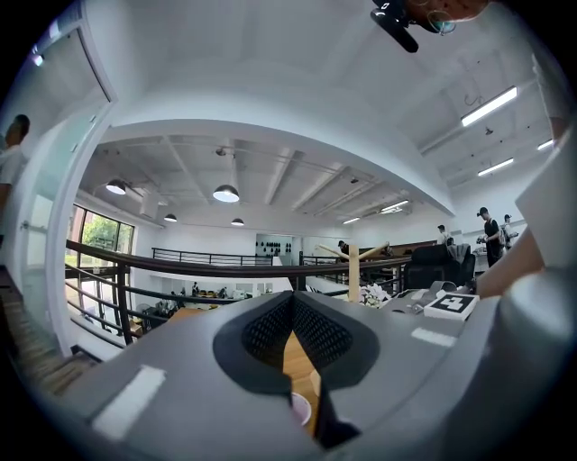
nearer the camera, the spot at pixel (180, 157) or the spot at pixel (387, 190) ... The spot at pixel (180, 157)
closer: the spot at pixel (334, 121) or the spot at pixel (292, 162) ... The spot at pixel (334, 121)
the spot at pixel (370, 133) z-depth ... 1.62 m
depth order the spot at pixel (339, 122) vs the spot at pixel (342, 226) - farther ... The spot at pixel (342, 226)
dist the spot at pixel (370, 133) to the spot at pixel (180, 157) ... 4.35 m
